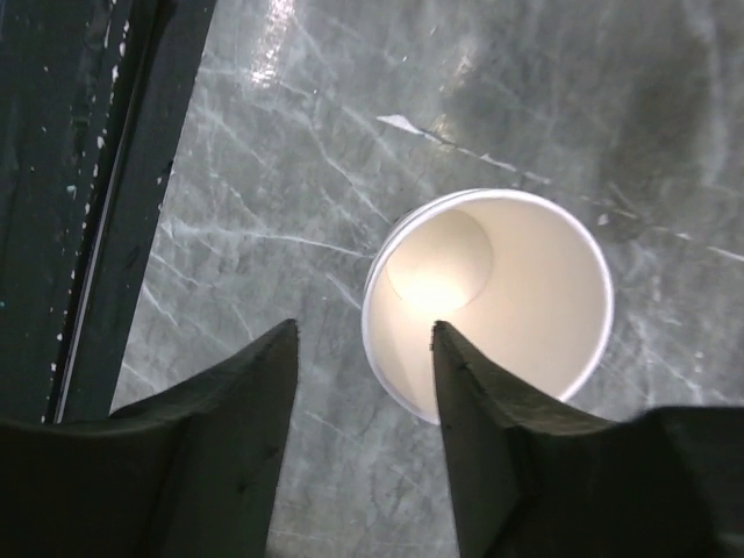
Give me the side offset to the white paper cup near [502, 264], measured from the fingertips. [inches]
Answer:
Probably 2.9in right.
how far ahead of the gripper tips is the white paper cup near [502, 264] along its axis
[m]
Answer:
About 0.087m, forward only.
